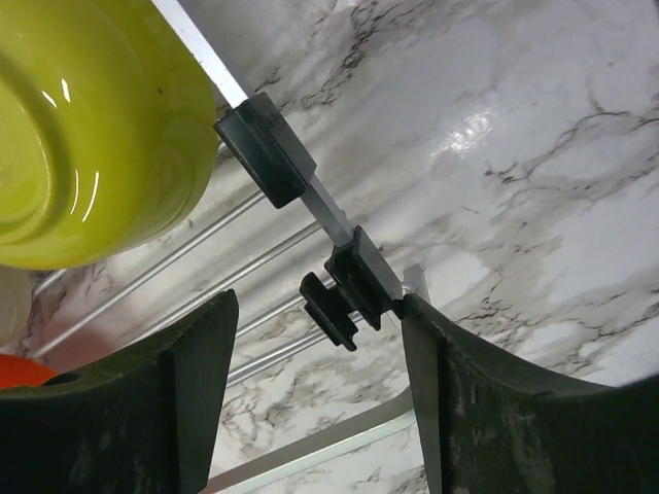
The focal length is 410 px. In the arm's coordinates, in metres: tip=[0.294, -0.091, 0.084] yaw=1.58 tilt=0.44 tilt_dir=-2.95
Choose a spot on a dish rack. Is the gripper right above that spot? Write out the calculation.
Dish rack: pixel (362, 290)
Going straight down, the gripper lands at: (316, 302)
Error right in the image ≈ 0.017 m
Error up in the image ≈ 0.004 m
Image right, in the arm's axes = (cos(yaw), sin(yaw)) = (cos(1.58), sin(1.58)) = (-0.009, 1.000)
Image up, in the arm's axes = (-sin(yaw), cos(yaw)) = (-1.000, -0.009)
Move = error right · image right + error up · image up = 0.017 · (-0.009, 1.000) + 0.004 · (-1.000, -0.009) = (-0.004, 0.017) m
New position = tip + move = (0.294, -0.091) + (-0.004, 0.017) = (0.290, -0.074) m
Length of the move = √((-0.004)² + 0.017²) = 0.017 m
Lined up (within 0.02 m)? 0.017 < 0.02, so yes
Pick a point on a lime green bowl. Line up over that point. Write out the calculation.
Lime green bowl: pixel (108, 141)
Going straight down, the gripper lands at: (316, 302)
Error right in the image ≈ -0.061 m
Error up in the image ≈ 0.060 m
Image right, in the arm's axes = (cos(yaw), sin(yaw)) = (cos(1.58), sin(1.58)) = (-0.009, 1.000)
Image up, in the arm's axes = (-sin(yaw), cos(yaw)) = (-1.000, -0.009)
Move = error right · image right + error up · image up = -0.061 · (-0.009, 1.000) + 0.060 · (-1.000, -0.009) = (-0.059, -0.062) m
New position = tip + move = (0.294, -0.091) + (-0.059, -0.062) = (0.235, -0.153) m
Length of the move = √((-0.059)² + (-0.062)²) = 0.086 m
Lined up to begin with (within 0.02 m)? 0.086 ≥ 0.02, so no
